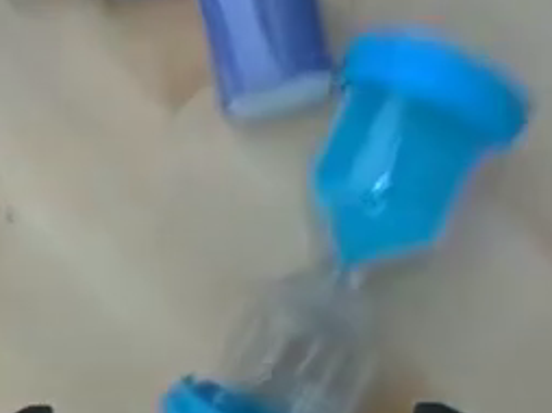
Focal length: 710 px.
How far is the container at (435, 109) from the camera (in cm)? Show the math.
True size ~ 4.6 cm
Edge pixels: (328, 229), (463, 53)
Size in the image = sqrt((463 - 328)**2 + (229 - 53)**2) = 222 px
Distance from the camera = focal length * true size / size in the image = 710 * 4.6 / 222 = 14.7 cm
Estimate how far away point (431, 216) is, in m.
0.156
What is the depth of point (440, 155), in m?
0.151
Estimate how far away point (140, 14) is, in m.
0.198
